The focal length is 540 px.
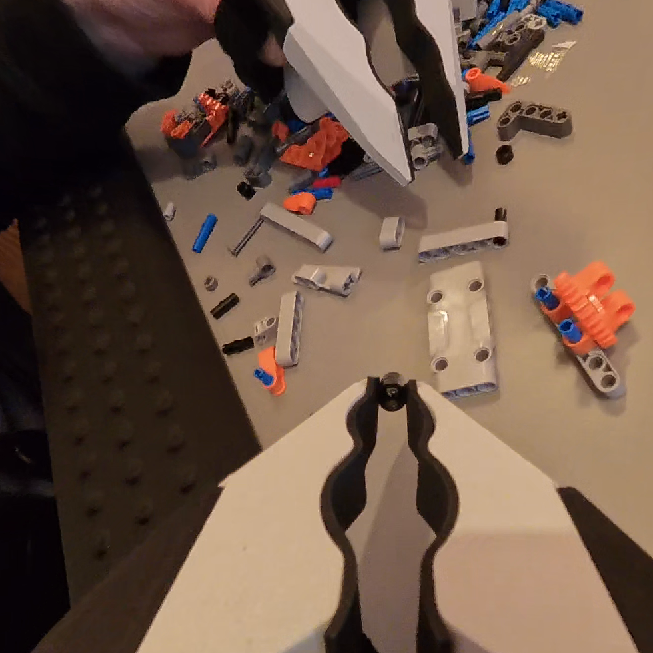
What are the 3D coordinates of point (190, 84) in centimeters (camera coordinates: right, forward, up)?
(-9.2, 45.3, 16.5)

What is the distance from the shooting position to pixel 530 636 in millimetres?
59

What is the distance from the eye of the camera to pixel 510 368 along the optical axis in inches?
7.58

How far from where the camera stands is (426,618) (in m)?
0.07

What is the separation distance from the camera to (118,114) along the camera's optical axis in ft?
1.23

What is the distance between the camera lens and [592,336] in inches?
6.46

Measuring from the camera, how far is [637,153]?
0.712 ft

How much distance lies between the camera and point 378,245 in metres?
0.26

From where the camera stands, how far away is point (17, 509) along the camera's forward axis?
24.6cm

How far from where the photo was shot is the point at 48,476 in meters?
0.30

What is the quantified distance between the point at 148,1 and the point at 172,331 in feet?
0.48

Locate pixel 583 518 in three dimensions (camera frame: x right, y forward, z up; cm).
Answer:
(4.2, 7.8, -3.2)

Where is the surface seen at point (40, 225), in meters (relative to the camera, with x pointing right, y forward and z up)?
(-0.185, 0.406, 0.057)
